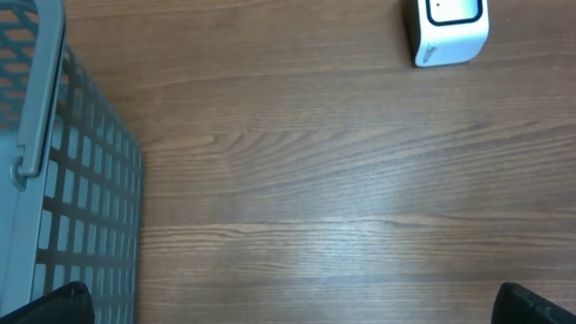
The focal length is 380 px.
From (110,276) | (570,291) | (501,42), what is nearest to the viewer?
(110,276)

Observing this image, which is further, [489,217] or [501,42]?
[501,42]

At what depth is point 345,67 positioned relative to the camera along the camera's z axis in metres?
0.55

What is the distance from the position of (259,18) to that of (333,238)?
344 mm

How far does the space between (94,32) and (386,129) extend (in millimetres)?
463

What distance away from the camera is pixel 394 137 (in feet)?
1.70

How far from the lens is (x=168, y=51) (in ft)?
1.87

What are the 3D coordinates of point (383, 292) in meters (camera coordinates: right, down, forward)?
(0.115, 0.159, 0.461)

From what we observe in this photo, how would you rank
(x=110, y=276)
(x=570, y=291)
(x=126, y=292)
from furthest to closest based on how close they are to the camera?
(x=570, y=291) → (x=126, y=292) → (x=110, y=276)

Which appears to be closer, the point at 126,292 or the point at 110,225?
the point at 110,225

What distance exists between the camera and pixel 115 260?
391mm

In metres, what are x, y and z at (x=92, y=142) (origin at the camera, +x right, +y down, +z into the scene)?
(-0.176, -0.017, 0.340)

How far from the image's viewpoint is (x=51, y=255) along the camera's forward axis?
261 mm

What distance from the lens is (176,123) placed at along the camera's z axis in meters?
0.54

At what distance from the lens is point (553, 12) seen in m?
0.56

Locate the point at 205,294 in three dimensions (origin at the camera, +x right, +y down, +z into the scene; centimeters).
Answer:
(-10.2, 16.4, 46.9)

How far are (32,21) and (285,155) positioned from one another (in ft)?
1.02

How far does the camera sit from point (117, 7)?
1.949 ft

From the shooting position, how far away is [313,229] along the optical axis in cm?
48.6

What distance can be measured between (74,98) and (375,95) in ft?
1.23

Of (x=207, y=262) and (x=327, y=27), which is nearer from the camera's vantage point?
(x=207, y=262)

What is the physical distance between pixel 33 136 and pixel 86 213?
11.1 cm

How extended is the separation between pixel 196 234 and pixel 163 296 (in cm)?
8.5
